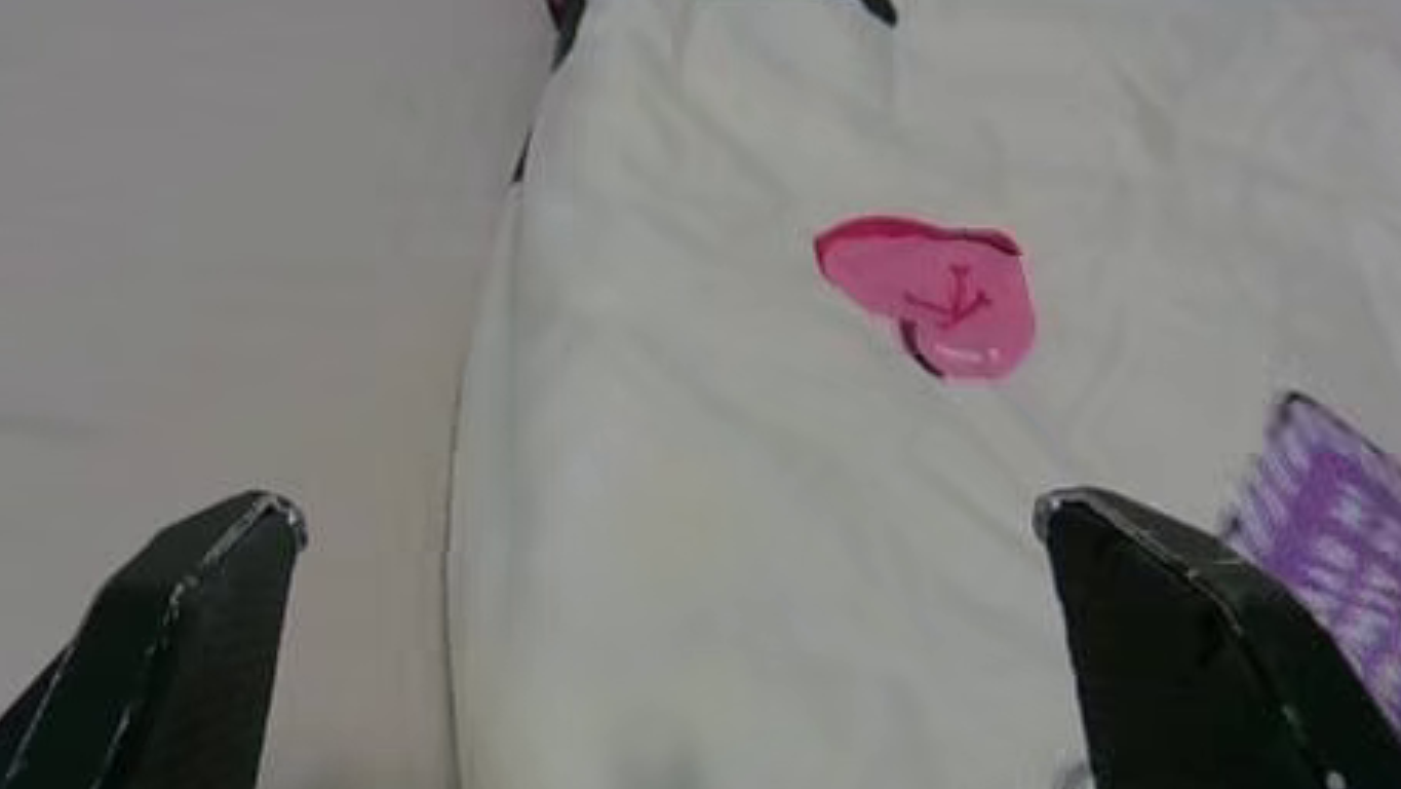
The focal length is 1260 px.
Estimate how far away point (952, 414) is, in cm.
35.3
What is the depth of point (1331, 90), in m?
0.470
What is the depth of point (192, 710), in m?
0.084
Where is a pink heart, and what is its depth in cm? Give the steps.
Position in the image: (952, 288)
Edge pixels: (832, 282), (1032, 314)
Apparent size = sqrt((1032 - 832)**2 + (314 - 282)**2) = 203 px
Physical size ~ 6.2 cm
Distance from the camera = focal length * physical size / apparent size = 1260 * 6.2 / 203 = 38.5 cm
